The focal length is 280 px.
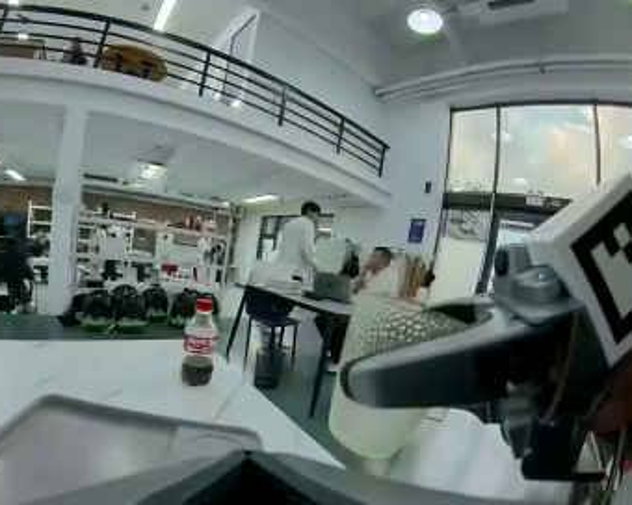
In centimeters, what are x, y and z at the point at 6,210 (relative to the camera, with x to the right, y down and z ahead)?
(-591.4, -124.4, 353.9)

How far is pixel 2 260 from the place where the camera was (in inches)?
70.23

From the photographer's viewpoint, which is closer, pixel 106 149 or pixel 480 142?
pixel 106 149

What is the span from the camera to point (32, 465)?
13.0cm

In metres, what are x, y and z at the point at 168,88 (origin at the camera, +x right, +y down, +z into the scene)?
(-1.523, -1.941, 2.760)

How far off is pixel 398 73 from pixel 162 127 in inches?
171.83

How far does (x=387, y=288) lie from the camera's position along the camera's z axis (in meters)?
2.595

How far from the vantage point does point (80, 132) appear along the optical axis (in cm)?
223.4

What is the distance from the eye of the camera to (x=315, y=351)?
117.01 inches

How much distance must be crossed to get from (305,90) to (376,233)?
275.6cm

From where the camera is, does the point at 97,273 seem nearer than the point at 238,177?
Yes

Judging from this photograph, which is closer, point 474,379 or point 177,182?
point 474,379

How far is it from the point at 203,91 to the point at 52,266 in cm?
277.2

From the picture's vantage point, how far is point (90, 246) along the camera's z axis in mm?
2471

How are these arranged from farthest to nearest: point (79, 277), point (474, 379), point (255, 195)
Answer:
1. point (255, 195)
2. point (79, 277)
3. point (474, 379)

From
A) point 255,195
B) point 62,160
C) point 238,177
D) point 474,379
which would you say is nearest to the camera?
point 474,379

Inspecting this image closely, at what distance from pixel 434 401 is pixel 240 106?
169.42 inches

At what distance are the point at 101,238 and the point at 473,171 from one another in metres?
5.495

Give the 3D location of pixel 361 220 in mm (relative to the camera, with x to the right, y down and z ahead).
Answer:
(897, -645, 5753)

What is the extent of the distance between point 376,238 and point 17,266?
217.07 inches

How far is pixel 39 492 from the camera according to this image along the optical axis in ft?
0.354

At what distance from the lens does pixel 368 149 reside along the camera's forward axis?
5.323m

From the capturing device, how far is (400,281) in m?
4.760
